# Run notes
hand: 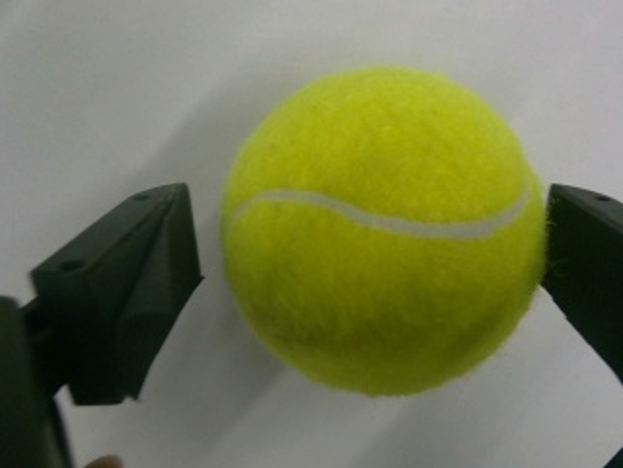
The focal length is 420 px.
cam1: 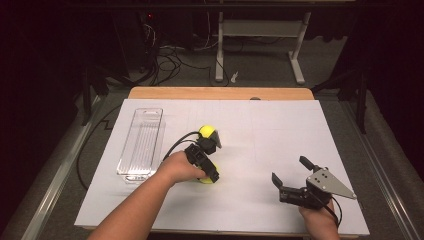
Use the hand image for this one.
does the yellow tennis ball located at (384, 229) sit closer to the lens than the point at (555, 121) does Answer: yep
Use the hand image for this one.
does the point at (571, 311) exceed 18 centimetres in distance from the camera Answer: nope
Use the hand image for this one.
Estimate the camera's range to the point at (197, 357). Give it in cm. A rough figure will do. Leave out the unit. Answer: 13
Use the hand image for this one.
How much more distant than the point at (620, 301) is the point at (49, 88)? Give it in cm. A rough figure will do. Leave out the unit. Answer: 4
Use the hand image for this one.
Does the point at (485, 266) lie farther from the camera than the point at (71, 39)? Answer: nope
